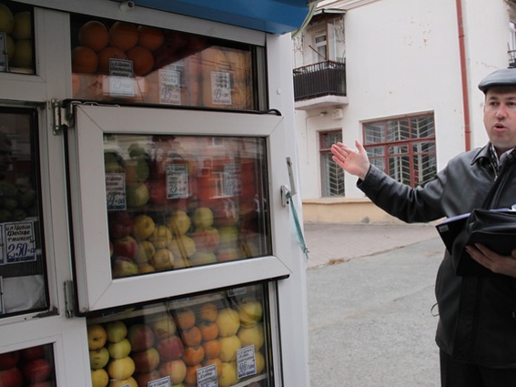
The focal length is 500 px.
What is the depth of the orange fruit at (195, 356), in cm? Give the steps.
Endpoints: (183, 354), (204, 354)
Actual span ~ 8.7 cm
Span in the image = 204 - 183 = 21 px
Distance = focal length * actual span / span in the image = 500 * 8.7 / 21 = 207.1 cm
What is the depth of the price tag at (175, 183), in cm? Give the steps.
Endpoints: (176, 162), (177, 199)
Actual span ~ 14.8 cm
Span in the image = sqrt((177 - 176)**2 + (199 - 162)**2) = 37 px
Distance = focal length * actual span / span in the image = 500 * 14.8 / 37 = 200.0 cm
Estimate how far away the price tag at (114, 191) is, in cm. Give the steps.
Endpoints: (115, 172), (116, 211)
Actual span ~ 14.2 cm
Span in the image = sqrt((116 - 115)**2 + (211 - 172)**2) = 39 px
Distance = focal length * actual span / span in the image = 500 * 14.2 / 39 = 182.1 cm
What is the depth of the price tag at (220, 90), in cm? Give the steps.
Endpoints: (220, 71), (222, 105)
Actual span ~ 14.5 cm
Span in the image = sqrt((222 - 220)**2 + (105 - 71)**2) = 34 px
Distance = focal length * actual span / span in the image = 500 * 14.5 / 34 = 213.2 cm
